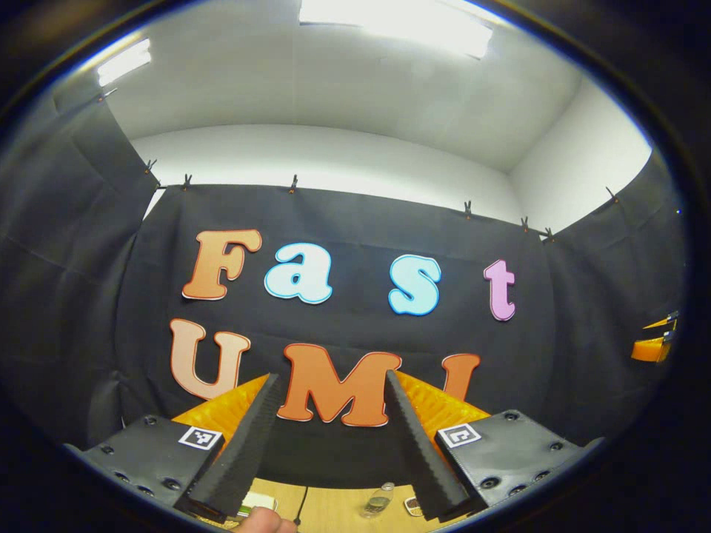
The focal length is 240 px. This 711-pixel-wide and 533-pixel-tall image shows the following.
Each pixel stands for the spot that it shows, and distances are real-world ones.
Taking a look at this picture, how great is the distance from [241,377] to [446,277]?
2.370ft

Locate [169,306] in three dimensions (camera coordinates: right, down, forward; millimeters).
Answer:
(-609, 154, 588)

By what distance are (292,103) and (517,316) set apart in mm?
2249

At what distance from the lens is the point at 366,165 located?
5.084ft

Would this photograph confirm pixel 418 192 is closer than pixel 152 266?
No

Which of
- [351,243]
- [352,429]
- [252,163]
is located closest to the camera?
[352,429]

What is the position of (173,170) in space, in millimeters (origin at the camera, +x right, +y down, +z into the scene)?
(-1375, -866, 1263)

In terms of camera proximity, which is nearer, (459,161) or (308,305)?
(308,305)

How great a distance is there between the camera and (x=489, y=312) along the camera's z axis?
27.92 inches

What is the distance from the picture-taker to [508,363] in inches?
25.46

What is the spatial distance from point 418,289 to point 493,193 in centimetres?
170.5

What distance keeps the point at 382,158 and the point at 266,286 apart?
1488 mm

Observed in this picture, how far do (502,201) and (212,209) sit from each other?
2.158 metres

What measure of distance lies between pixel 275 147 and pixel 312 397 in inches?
70.64

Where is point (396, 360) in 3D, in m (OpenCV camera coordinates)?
(0.122, 0.299, 0.604)

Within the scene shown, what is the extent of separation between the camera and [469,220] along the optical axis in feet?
2.791

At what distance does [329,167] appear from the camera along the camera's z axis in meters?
1.474

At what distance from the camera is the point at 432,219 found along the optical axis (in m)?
0.823

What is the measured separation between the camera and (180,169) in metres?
1.274

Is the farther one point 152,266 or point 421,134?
point 421,134

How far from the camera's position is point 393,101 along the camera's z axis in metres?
1.495

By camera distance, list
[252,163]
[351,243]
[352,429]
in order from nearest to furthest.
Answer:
[352,429] → [351,243] → [252,163]

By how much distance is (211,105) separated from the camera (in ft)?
4.383
